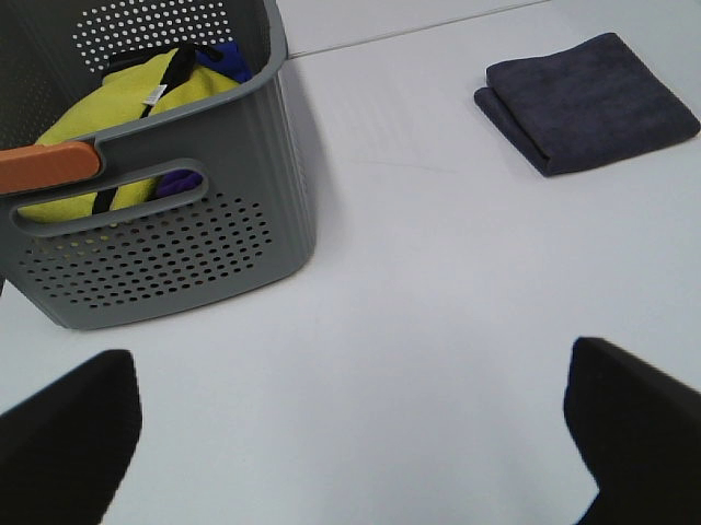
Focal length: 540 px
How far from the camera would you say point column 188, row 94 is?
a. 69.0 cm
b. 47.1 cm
b. 47.1 cm
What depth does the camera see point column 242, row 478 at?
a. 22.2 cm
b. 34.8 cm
b. 34.8 cm
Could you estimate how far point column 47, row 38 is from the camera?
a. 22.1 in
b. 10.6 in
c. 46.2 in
a. 22.1 in
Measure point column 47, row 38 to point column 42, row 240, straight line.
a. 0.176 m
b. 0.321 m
b. 0.321 m
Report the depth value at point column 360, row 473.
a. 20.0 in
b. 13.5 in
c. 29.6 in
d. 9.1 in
b. 13.5 in
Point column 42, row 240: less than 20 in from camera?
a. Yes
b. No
a. Yes
